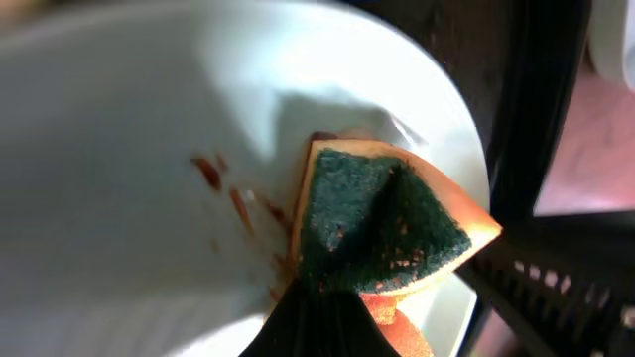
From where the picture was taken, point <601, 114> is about 0.275 metres away.
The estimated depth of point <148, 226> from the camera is 0.072 metres.
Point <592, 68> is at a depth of 0.231 metres.
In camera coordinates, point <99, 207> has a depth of 0.066 metres.
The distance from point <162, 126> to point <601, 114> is 0.348 metres.
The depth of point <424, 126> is 0.114 metres.
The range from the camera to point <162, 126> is 0.068 metres.
